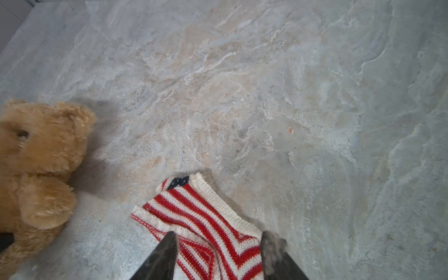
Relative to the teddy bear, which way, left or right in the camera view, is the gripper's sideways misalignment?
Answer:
right
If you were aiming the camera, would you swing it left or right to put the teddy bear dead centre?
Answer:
left
